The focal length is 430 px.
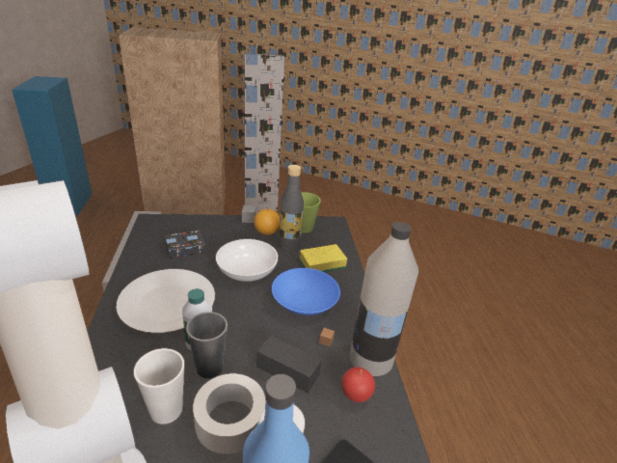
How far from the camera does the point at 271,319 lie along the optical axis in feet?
3.05

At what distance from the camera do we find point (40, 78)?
2.38m

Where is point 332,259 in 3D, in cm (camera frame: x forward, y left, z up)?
(107.8, -5.9, -7.1)

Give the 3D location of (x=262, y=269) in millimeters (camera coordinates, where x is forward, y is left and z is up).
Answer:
(1066, 114, -95)

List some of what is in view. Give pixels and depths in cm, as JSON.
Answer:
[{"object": "sponge", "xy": [323, 258], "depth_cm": 107.9}, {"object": "plate", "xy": [160, 299], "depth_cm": 94.8}, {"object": "cup", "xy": [207, 349], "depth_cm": 73.7}]

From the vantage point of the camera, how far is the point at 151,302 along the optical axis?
0.94 metres

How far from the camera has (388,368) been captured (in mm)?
829

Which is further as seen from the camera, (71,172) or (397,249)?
(71,172)

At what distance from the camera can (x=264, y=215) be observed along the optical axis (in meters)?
1.17

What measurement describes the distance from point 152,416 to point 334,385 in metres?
0.32

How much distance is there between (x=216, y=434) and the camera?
2.130 ft

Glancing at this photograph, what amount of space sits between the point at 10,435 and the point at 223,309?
0.51m

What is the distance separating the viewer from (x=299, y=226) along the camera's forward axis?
111.8 centimetres

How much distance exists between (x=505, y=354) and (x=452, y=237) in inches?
37.79

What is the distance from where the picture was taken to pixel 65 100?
2415mm

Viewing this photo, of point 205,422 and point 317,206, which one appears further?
point 317,206

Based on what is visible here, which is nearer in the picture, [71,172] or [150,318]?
[150,318]

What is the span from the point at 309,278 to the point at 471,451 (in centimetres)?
102.0
